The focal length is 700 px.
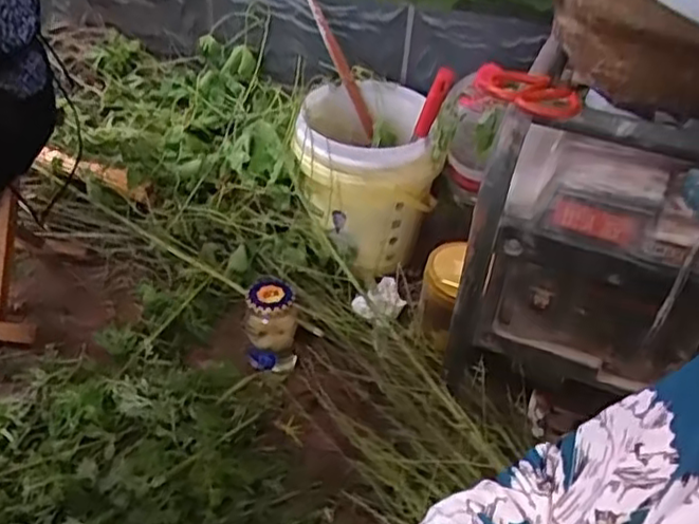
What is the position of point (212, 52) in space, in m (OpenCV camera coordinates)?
(-0.269, -0.411, 1.370)

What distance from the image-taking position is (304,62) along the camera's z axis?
135.2 cm

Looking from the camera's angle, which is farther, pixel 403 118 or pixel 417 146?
pixel 403 118

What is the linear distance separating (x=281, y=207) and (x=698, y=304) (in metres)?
0.688

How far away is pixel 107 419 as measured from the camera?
0.937 m

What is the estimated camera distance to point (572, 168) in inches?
32.64

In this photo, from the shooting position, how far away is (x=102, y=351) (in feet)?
3.470

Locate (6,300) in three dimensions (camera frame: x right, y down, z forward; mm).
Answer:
(-554, 62, 1132)

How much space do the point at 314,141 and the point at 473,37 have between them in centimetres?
57.6

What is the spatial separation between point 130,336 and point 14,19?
1.550 feet

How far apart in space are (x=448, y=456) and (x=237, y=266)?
1.753 feet

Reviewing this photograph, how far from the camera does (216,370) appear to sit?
3.459 feet

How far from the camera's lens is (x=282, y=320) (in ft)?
3.530

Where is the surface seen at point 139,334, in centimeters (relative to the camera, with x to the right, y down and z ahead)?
(-32.7, 11.2, 108.7)

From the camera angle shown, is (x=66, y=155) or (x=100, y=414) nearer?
(x=100, y=414)

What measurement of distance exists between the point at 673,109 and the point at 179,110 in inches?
34.58

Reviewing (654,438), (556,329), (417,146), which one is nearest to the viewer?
(654,438)

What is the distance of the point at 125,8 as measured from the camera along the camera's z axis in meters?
1.364

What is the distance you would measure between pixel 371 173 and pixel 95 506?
63.6cm

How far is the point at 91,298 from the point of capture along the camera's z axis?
1243 millimetres

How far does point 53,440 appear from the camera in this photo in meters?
0.907

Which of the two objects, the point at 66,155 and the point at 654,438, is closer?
the point at 654,438

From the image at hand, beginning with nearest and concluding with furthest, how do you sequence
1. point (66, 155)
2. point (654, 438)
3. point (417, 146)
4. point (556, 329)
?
point (654, 438)
point (556, 329)
point (417, 146)
point (66, 155)
